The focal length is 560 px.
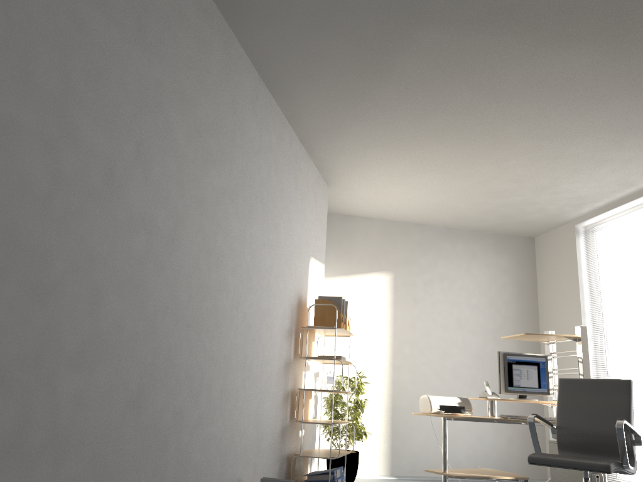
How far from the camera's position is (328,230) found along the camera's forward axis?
6709 millimetres

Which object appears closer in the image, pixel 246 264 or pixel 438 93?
pixel 246 264

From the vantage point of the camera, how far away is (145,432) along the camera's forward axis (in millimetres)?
2458

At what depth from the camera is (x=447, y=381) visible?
657cm

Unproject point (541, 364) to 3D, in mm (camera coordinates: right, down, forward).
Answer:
(2015, 1135, 5098)

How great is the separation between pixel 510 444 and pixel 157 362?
17.4ft

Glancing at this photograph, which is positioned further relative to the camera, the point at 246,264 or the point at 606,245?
the point at 606,245

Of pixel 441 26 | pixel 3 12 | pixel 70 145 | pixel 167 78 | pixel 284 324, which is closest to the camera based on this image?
pixel 3 12

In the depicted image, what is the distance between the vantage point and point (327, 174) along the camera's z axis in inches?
222

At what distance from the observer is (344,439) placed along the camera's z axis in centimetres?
552

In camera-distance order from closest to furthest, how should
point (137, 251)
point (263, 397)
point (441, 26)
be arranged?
point (137, 251) < point (441, 26) < point (263, 397)

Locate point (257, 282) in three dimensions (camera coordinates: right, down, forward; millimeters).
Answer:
(-440, 284, 3842)

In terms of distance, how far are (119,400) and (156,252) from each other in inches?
26.2

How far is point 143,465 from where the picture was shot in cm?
243

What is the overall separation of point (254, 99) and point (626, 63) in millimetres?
2449

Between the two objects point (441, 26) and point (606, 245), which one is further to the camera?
point (606, 245)

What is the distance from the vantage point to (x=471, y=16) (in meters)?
3.23

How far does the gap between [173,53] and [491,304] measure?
5.36 meters

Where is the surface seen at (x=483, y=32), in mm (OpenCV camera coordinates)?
(976, -1260, 3360)

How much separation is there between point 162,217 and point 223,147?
2.75 ft

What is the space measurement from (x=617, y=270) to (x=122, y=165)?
17.8ft

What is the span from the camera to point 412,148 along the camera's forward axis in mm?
4945

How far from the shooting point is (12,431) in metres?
1.73
